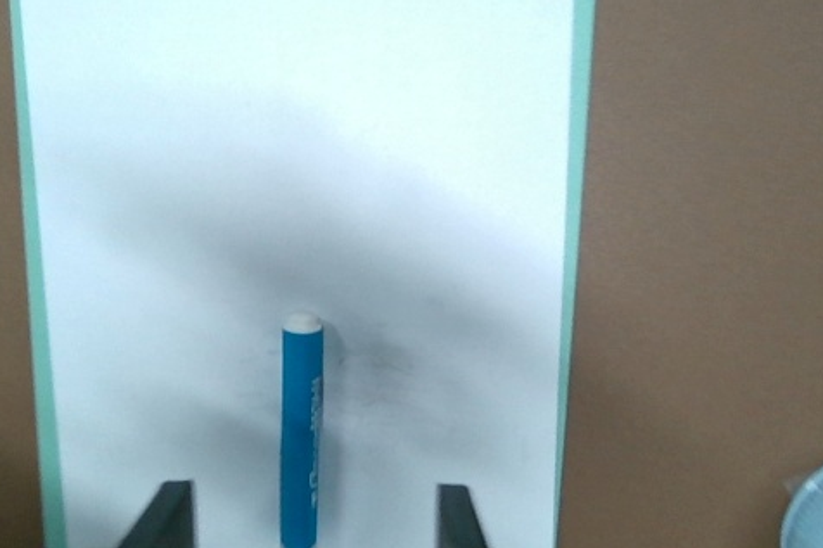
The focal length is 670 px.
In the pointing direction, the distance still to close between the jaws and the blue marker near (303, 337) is 10.1 centimeters.
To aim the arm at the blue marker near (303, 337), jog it 1.2 centimeters to the left and 2.4 centimeters up.
